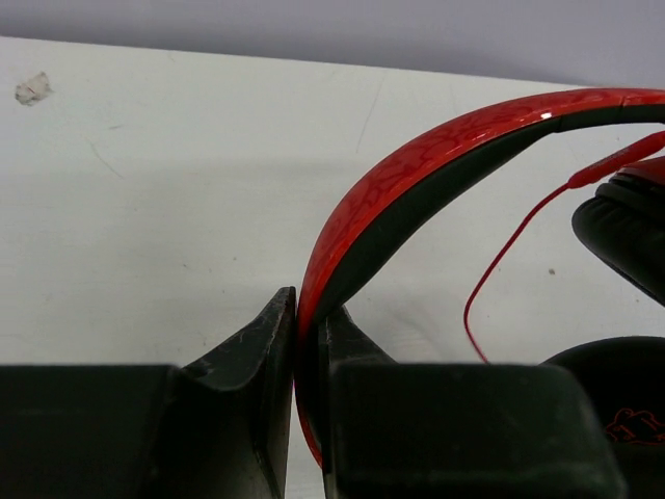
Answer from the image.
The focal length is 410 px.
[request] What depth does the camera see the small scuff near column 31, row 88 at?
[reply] 32.3 centimeters
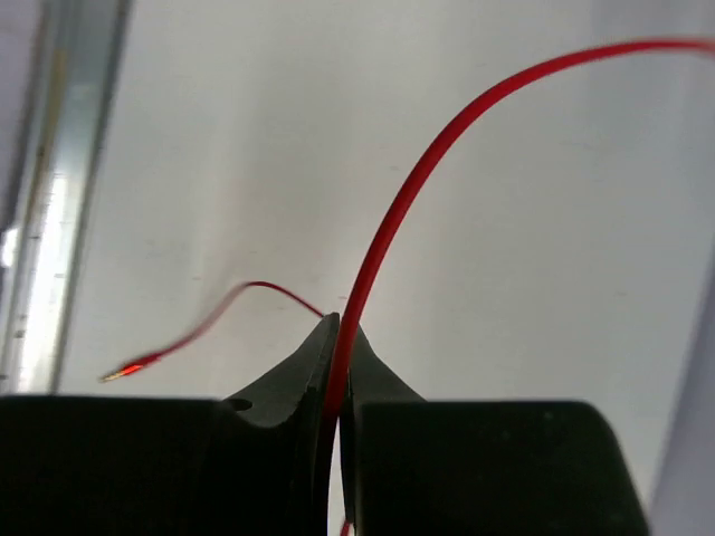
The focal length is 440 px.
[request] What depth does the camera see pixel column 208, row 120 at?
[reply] 30.2 centimeters
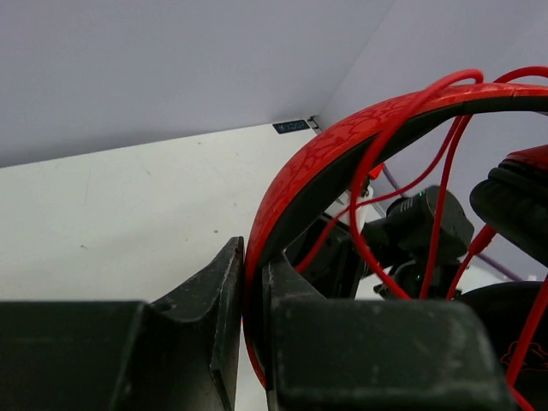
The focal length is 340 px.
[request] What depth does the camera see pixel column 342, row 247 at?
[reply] 31.2 centimeters
